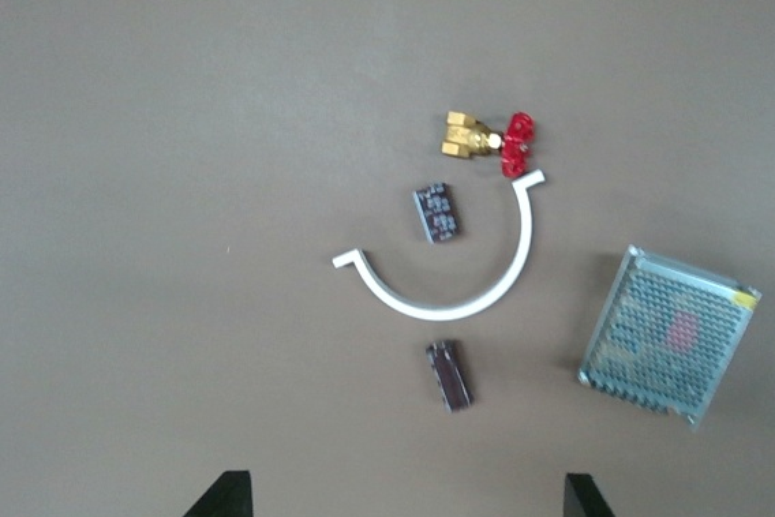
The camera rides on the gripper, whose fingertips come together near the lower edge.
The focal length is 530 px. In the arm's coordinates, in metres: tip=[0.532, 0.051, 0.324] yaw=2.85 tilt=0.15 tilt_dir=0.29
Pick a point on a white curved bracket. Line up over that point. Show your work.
White curved bracket: pixel (429, 313)
Where the gripper would land: (473, 311)
Error right in the picture ≈ -0.040 m
Error up in the picture ≈ -0.002 m
Picture right, in the arm's axes = (cos(yaw), sin(yaw)) = (cos(2.85), sin(2.85)) = (-0.958, 0.287)
Picture up, in the arm's axes = (-sin(yaw), cos(yaw)) = (-0.287, -0.958)
Move = error right · picture right + error up · picture up = -0.040 · (-0.958, 0.287) + (-0.002) · (-0.287, -0.958) = (0.039, -0.010) m
New position = tip + move = (0.532, 0.051) + (0.039, -0.010) = (0.571, 0.041) m
Distance to move = √(0.039² + (-0.010)²) = 0.040 m
Lined up already (within 0.02 m)? 0.040 ≥ 0.02, so no
